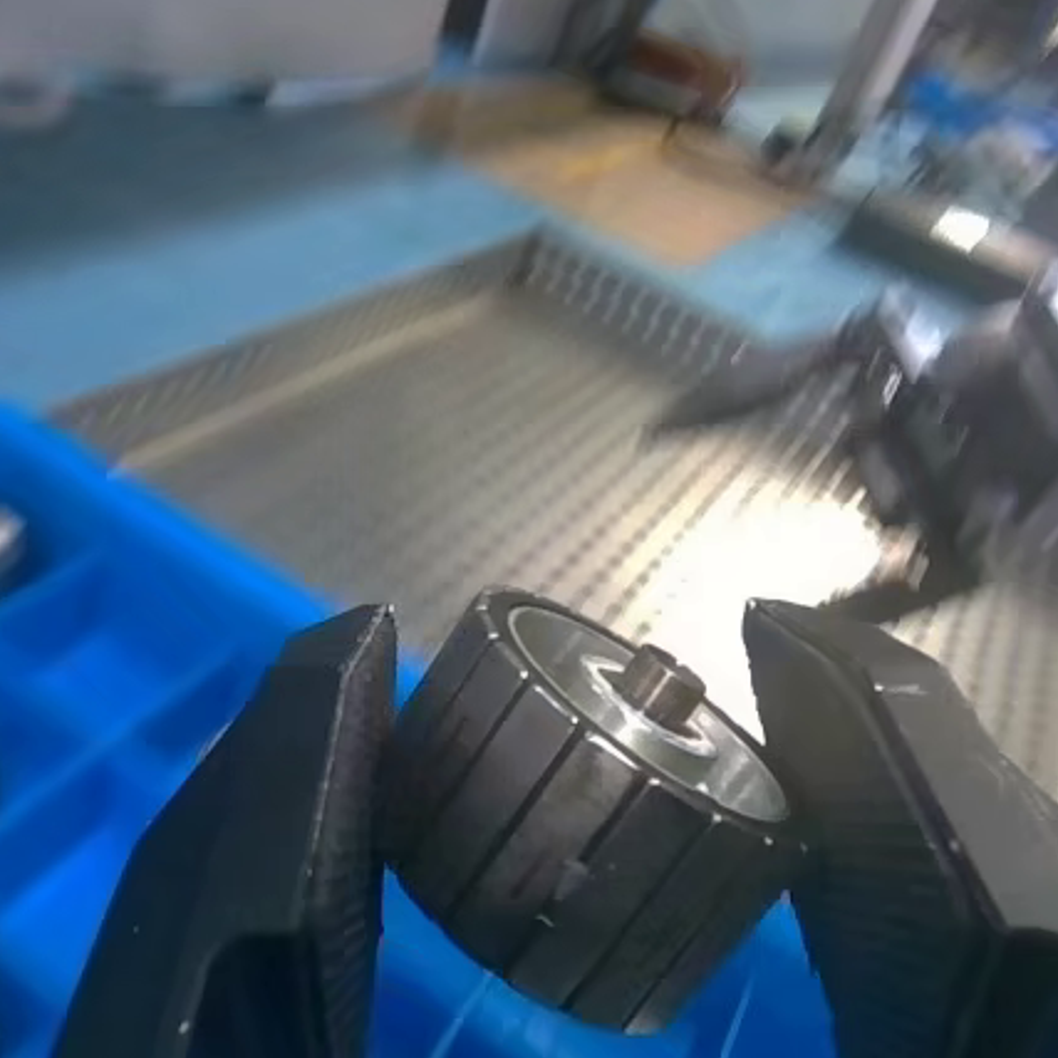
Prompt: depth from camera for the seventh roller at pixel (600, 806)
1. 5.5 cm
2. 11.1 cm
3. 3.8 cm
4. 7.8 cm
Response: 4

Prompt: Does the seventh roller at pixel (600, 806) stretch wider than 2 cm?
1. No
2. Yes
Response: 2

